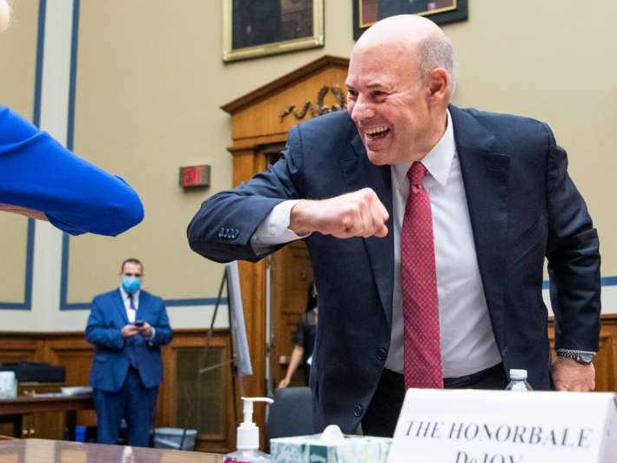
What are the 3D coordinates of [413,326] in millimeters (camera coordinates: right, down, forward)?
(188, 171, 1577)

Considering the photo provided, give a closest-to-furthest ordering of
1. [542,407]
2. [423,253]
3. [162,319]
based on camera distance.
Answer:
[542,407] < [423,253] < [162,319]

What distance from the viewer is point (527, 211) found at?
5.53 feet

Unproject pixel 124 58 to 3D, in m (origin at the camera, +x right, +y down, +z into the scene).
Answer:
(-1.70, -1.60, 8.00)

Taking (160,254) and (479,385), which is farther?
(160,254)

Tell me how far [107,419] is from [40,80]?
3.50m

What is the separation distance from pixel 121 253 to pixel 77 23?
7.67 feet

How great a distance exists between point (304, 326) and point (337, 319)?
4.99m

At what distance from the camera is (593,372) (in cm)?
176

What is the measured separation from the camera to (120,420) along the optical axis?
6.49 metres

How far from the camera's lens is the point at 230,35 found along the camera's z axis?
745cm

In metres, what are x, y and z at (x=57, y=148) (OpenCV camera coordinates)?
(-0.34, -0.11, 1.15)

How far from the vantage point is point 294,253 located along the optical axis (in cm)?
735

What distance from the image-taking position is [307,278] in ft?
24.5

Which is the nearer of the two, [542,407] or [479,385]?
[542,407]

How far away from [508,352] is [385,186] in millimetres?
381

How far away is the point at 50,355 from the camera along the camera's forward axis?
7.98 metres

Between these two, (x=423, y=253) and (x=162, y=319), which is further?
(x=162, y=319)

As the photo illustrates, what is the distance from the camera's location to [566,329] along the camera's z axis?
5.81 feet

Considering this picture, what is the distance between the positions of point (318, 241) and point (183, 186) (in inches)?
236

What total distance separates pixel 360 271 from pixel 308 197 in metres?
0.20

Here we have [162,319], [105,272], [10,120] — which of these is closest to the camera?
[10,120]

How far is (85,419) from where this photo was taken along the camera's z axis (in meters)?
7.61
